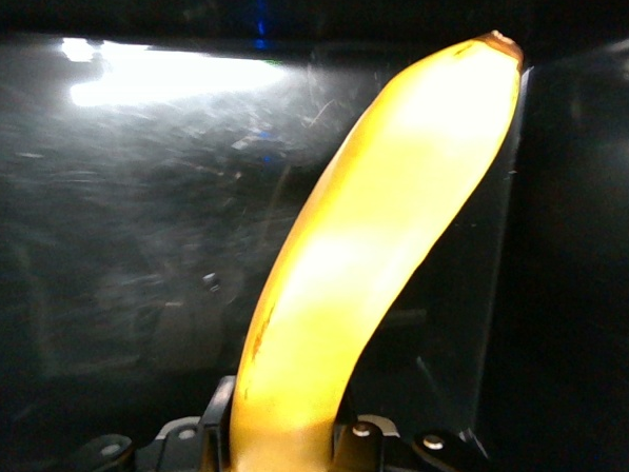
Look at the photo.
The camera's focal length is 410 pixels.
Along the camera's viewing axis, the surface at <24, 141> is 7 inches out.
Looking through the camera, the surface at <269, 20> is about 6 inches away.
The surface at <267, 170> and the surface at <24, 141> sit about 4 inches from each other.
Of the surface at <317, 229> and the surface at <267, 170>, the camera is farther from the surface at <267, 170>.
